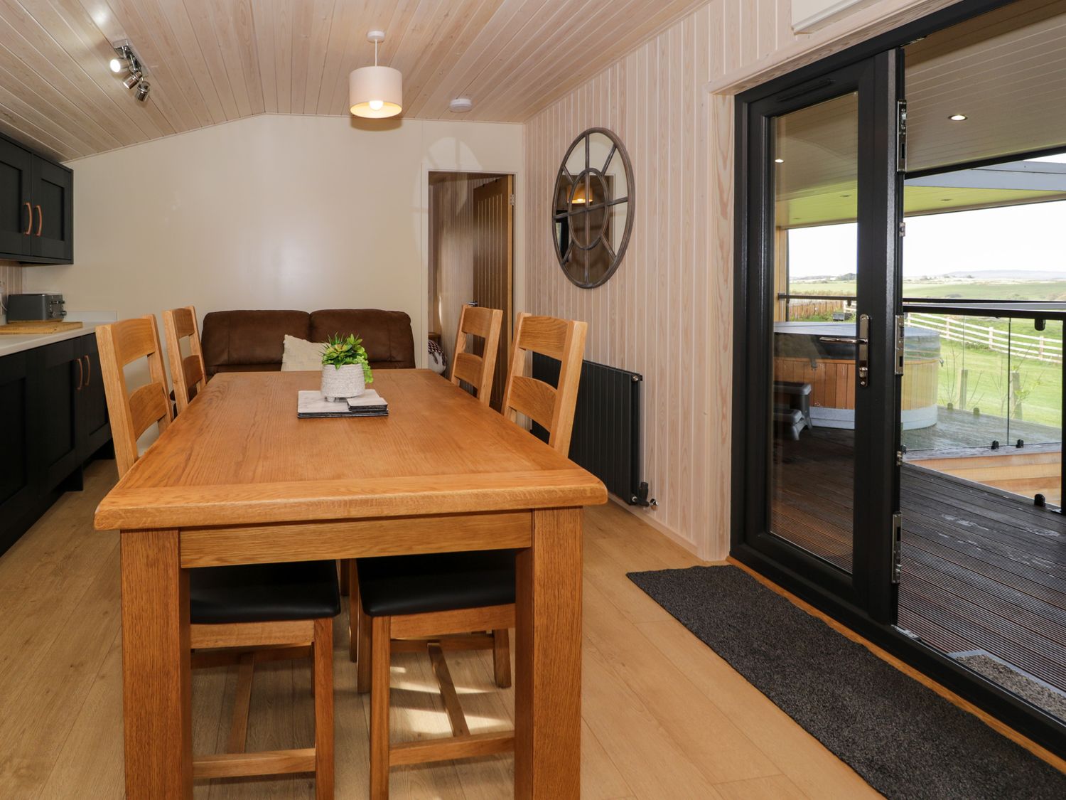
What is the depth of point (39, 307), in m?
4.793
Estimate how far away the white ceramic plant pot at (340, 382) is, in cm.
215.6
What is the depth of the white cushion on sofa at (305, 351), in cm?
501.6
